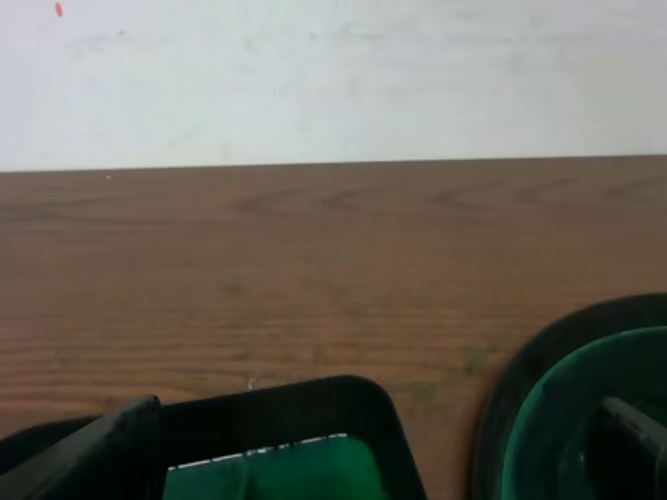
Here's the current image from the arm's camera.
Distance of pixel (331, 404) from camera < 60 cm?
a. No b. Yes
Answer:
b
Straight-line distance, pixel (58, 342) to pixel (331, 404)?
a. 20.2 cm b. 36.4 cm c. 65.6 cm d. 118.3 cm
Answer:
a
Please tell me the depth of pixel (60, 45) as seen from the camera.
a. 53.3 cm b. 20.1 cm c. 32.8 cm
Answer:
a
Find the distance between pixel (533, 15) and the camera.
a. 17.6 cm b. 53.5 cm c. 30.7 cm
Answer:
b
